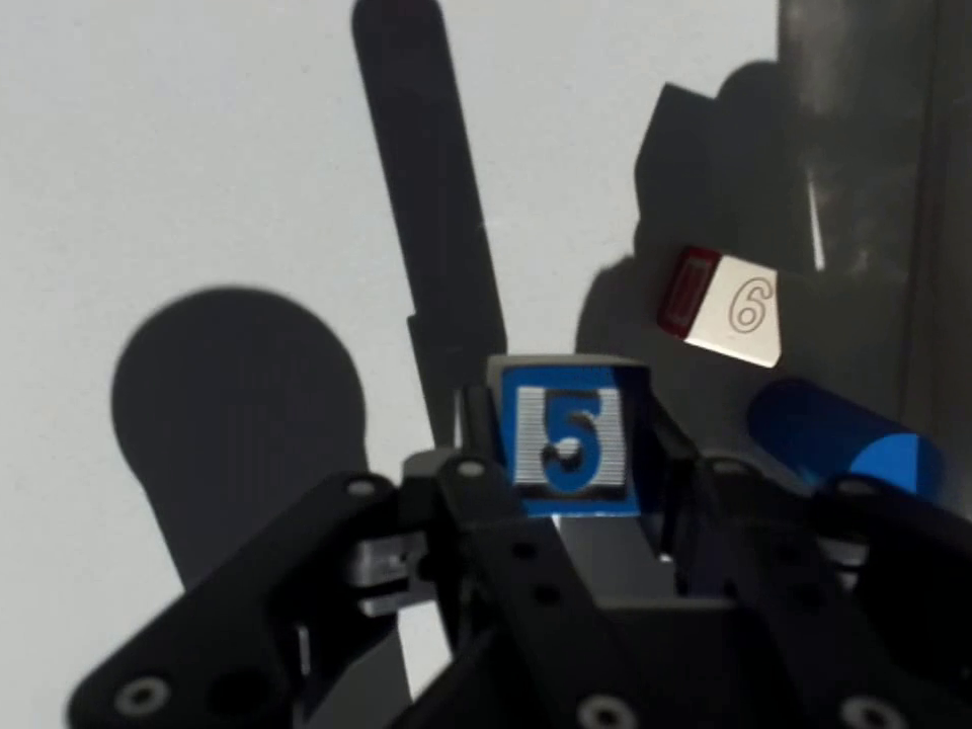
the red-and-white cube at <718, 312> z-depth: 23 centimeters
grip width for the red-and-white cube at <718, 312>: 4 centimeters
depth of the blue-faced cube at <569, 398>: 14 centimeters
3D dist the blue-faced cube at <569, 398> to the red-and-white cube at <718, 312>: 11 centimeters
